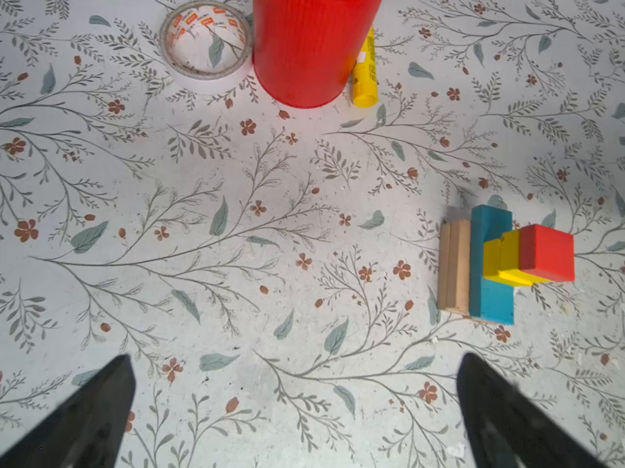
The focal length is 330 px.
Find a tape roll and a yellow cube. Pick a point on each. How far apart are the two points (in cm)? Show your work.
Tape roll: at (205, 38), depth ≈ 35.4 cm
Yellow cube: at (509, 254), depth ≈ 24.4 cm
Gap in the image plane ≈ 32.4 cm
Depth gap = 35.4 - 24.4 = 11.0 cm
Straight-line distance = sqrt(gap in the image plane^2 + depth gap^2) = sqrt(32.4^2 + 11.0^2) = 34.2 cm
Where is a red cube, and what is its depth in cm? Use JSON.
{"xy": [548, 252], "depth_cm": 22.2}
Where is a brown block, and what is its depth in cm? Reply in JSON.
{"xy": [454, 232], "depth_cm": 30.0}
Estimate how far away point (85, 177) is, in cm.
29.6
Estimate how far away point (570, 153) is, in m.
0.369
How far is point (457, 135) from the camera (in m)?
0.358
